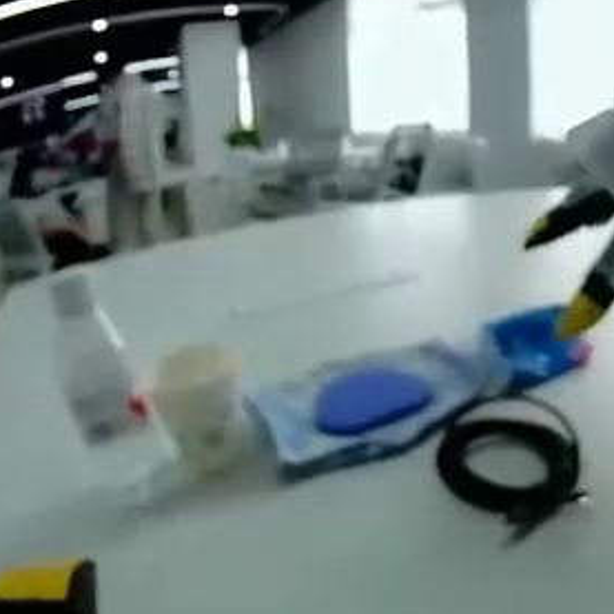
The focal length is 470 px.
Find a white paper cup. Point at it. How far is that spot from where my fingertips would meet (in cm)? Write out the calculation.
Where the fingertips would meet: at (358, 550), depth ~ 12.4 cm
White paper cup: at (198, 377), depth ~ 32.3 cm
Ahead = object depth - fingertip depth = 32.3 - 12.4 = 19.9 cm
Right of the fingertips ~ -11.8 cm
Down from the fingertips ~ -4.4 cm
Total distance = sqrt(ahead**2 + right**2 + down**2) = sqrt(19.9**2 + (-11.8)**2 + (-4.4)**2) = 23.6 cm
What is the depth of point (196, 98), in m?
4.58
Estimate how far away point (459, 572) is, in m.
0.26
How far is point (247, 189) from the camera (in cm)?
311.8
